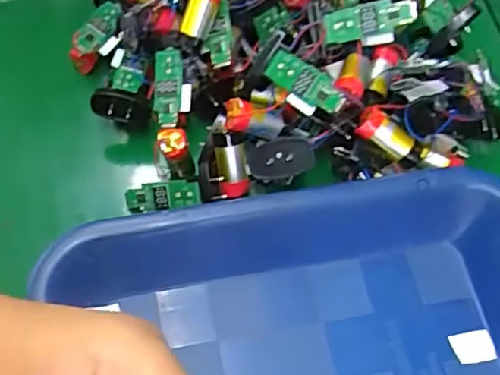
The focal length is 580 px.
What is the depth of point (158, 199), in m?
0.31
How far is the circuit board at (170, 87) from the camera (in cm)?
32.2
